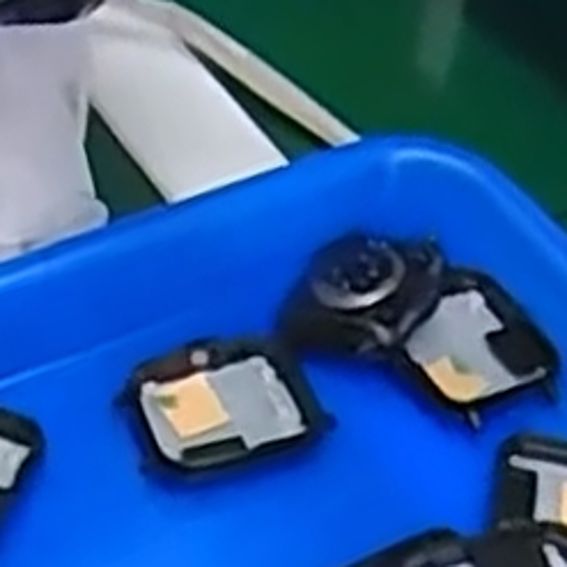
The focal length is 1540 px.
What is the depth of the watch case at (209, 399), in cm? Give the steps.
Edges: (135, 433), (303, 377)
True span ≈ 4.4 cm
Span in the image = √((303 − 135)² + (433 − 377)²) = 177 px
Distance = focal length × true span / span in the image = 1540 × 4.4 / 177 = 38.3 cm
